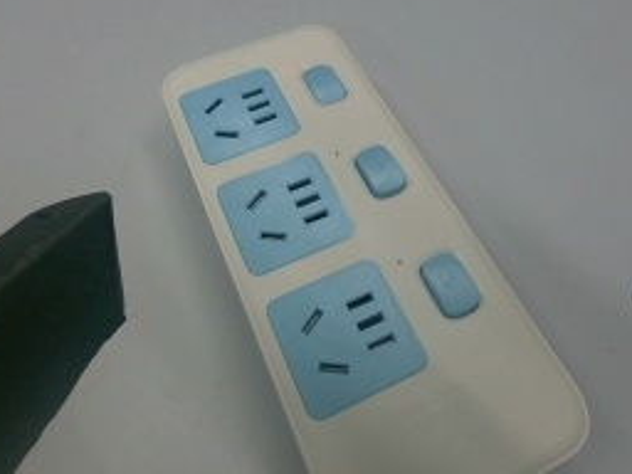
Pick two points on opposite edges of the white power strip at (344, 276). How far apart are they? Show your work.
True span ~ 6.9 cm
Edge pixels: (248, 315), (468, 227)
Span in the image = sqrt((468 - 248)**2 + (315 - 227)**2) = 237 px
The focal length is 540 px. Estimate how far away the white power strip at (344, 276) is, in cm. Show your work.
Depth = focal length * true span / span in the image = 540 * 6.9 / 237 = 15.7 cm
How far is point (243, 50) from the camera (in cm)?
20.2
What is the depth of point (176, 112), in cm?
18.6
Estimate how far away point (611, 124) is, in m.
0.217
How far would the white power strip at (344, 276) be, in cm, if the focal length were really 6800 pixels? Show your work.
Depth = focal length * true span / span in the image = 6800 * 6.9 / 237 = 198.0 cm
